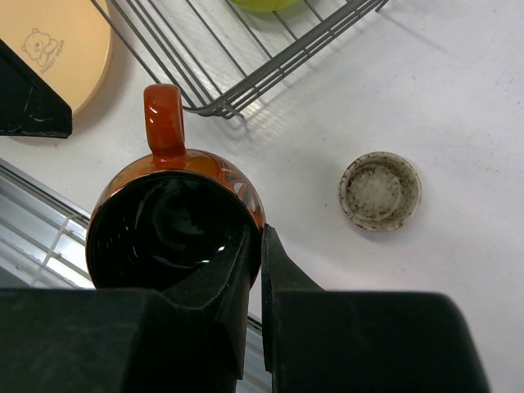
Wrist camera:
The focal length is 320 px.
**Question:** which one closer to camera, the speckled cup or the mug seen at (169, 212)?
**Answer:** mug

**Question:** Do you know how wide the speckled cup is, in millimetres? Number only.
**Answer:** 71

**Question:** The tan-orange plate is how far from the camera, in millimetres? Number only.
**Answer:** 353

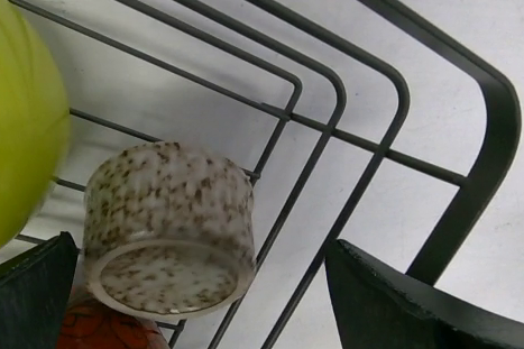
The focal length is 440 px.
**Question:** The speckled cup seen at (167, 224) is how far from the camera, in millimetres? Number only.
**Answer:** 138

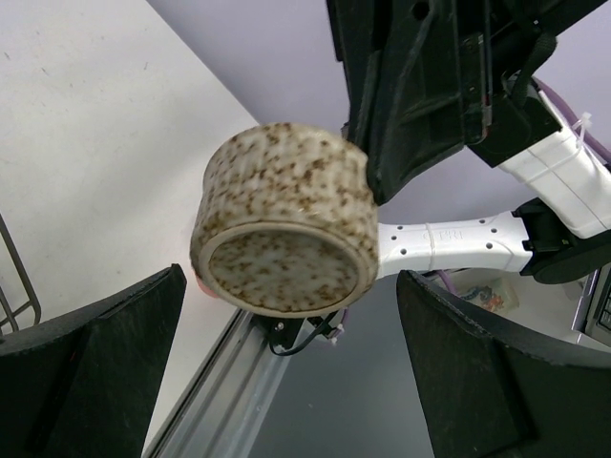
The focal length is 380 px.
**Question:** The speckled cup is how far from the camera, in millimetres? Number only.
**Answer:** 114

